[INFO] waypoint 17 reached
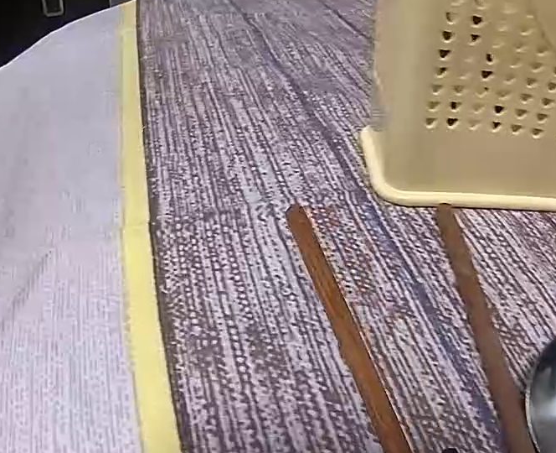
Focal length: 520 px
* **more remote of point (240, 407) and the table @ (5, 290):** table @ (5, 290)
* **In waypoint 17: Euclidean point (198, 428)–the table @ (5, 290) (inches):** 3.9
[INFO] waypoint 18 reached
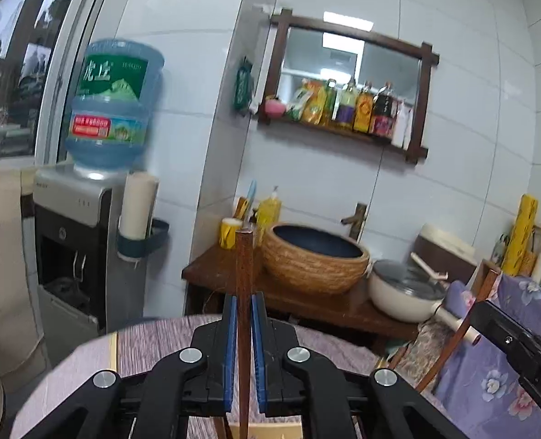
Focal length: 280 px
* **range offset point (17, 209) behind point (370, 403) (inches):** 21.4
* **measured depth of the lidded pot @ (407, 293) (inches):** 29.4
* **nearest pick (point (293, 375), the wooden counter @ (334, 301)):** point (293, 375)
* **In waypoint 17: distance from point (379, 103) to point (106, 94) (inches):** 6.6
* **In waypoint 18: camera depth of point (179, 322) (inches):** 22.4
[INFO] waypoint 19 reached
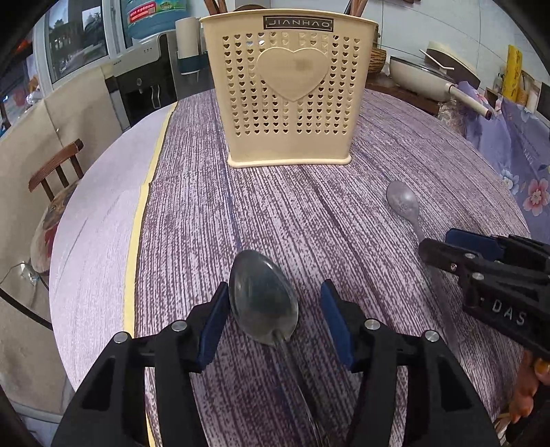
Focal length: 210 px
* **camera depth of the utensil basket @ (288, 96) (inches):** 6.0
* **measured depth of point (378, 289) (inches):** 4.9
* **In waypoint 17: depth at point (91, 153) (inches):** 9.6
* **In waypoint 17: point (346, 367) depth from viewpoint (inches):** 5.7
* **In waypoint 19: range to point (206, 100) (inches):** 15.5
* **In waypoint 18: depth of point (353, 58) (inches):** 41.5
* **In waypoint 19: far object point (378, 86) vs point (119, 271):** point (378, 86)
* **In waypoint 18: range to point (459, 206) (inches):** 43.2
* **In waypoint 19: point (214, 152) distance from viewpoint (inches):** 9.1
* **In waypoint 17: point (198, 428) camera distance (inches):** 5.2
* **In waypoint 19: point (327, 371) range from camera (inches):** 3.7
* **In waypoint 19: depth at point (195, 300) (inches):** 4.8
